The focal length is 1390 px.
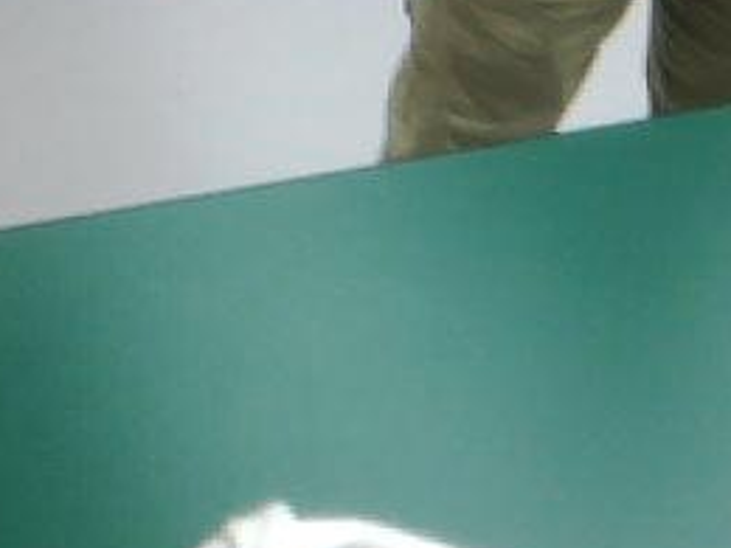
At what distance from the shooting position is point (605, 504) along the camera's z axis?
23.01 inches

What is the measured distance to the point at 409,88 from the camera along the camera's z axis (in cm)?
123.7

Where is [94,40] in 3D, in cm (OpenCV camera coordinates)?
(-46.5, -40.1, 236.6)

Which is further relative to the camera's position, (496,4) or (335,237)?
(496,4)

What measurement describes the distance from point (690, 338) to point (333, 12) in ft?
5.995

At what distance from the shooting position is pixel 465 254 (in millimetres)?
699

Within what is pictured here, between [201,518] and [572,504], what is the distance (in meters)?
0.155

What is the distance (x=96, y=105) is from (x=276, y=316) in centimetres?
164.4

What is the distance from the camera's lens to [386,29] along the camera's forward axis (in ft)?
7.750

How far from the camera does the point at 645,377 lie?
2.082ft

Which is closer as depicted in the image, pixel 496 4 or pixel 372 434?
pixel 372 434

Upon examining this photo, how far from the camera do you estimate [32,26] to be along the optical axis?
7.893 feet

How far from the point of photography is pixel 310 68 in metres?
2.293

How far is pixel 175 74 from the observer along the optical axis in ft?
7.523

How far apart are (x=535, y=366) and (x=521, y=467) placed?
5.9 cm

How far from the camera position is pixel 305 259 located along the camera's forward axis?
0.699 m

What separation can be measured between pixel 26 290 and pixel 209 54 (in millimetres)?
1689

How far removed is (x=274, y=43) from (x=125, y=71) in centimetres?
25.5

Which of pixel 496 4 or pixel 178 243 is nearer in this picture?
pixel 178 243

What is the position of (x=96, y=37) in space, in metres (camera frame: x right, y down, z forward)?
(-0.462, -0.407, 2.373)

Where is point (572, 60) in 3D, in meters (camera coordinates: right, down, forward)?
(0.167, -0.174, 1.147)
